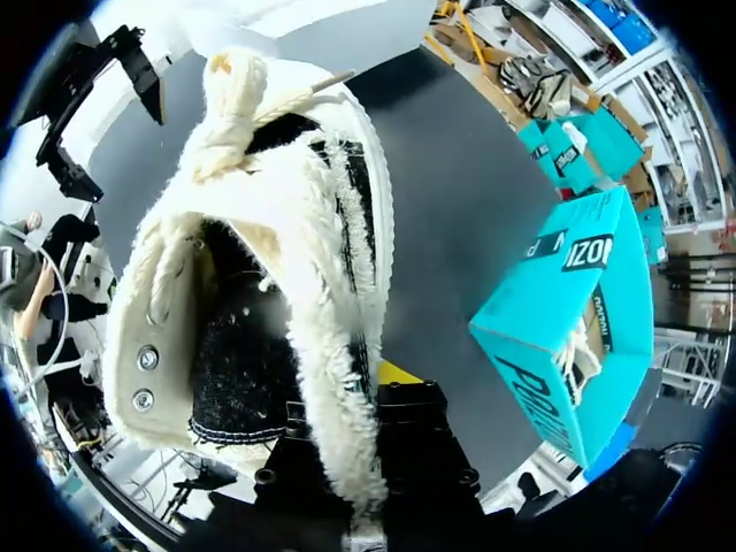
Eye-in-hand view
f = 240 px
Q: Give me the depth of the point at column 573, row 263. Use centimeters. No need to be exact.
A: Depth: 20 cm.
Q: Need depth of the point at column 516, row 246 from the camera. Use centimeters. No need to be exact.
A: Around 32 cm.
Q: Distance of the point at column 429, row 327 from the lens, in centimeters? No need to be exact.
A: Approximately 30 cm.
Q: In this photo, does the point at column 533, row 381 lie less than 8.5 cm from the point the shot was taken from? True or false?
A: False.
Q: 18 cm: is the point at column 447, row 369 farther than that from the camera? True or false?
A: True.
